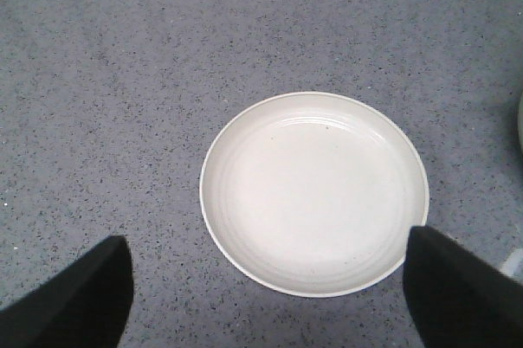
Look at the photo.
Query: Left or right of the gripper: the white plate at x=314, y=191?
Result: right
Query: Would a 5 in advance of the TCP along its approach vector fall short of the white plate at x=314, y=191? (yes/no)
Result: yes
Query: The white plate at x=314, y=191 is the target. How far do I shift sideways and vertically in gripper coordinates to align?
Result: right 1.9 in, down 4.2 in
